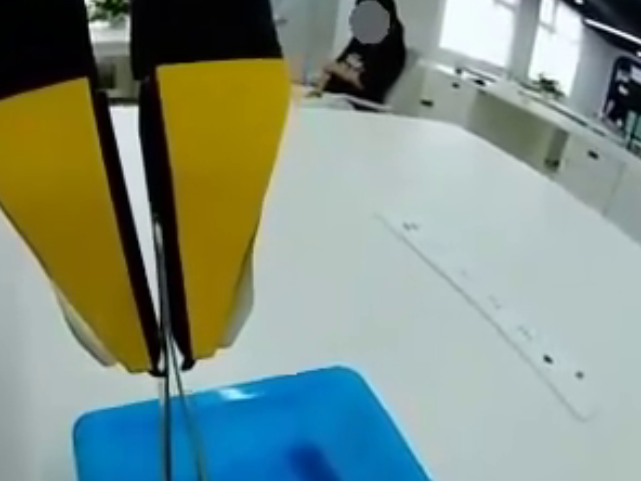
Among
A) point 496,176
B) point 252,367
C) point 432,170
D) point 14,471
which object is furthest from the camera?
point 496,176

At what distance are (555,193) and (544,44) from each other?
19.140 ft

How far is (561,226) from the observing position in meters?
0.638

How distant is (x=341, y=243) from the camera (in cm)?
41.2

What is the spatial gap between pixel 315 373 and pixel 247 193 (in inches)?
5.41

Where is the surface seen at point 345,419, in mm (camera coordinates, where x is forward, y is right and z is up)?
(192, 13, -77)

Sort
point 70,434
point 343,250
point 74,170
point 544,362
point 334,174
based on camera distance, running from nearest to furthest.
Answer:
point 74,170
point 70,434
point 544,362
point 343,250
point 334,174

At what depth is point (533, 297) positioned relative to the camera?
415 mm

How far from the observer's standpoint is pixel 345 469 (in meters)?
0.191

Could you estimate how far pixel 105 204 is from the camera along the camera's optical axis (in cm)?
6.0

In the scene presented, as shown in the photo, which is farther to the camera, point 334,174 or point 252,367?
point 334,174

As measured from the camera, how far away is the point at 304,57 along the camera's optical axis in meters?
4.436

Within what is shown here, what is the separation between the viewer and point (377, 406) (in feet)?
0.588

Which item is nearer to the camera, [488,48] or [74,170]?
[74,170]

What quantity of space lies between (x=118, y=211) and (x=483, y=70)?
19.207 ft

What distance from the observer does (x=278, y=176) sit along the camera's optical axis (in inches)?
20.67

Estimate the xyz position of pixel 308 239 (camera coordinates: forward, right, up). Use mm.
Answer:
(406, -10, 1)

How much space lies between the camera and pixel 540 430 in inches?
10.39

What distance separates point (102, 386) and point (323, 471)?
0.124m

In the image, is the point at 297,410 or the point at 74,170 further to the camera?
the point at 297,410

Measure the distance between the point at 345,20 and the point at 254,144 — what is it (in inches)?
179.91

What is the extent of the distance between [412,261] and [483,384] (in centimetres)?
14.9

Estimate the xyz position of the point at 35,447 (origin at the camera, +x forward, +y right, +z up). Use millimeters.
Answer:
(169, -131, -96)
